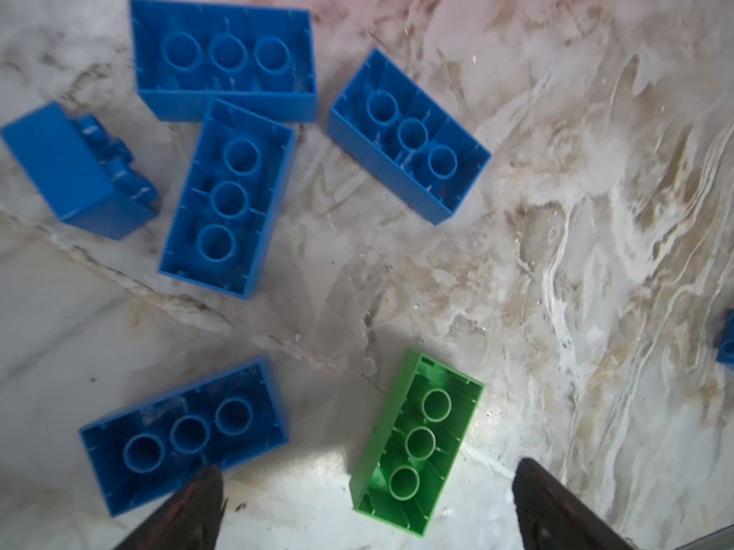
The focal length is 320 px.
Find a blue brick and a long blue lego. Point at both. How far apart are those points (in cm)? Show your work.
Blue brick: pixel (396, 132), depth ≈ 13.3 cm
Long blue lego: pixel (218, 241), depth ≈ 12.3 cm
Gap across the image ≈ 8.2 cm
Depth gap = 13.3 - 12.3 = 1.0 cm
Straight-line distance = √(gap across the image² + depth gap²) = √(8.2² + 1.0²) = 8.3 cm
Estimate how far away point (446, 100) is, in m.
0.158
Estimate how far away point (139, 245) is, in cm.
13.4
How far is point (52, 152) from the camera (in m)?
0.101
